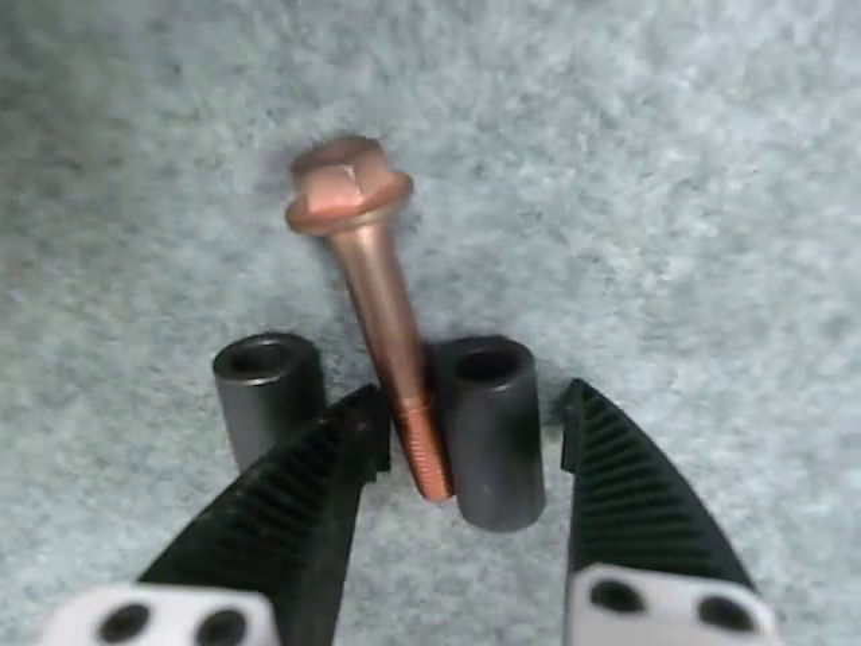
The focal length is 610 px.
The true width of the sleeve is 0.8 in.
Measured along its longest side, the sleeve is about 1.6 in.
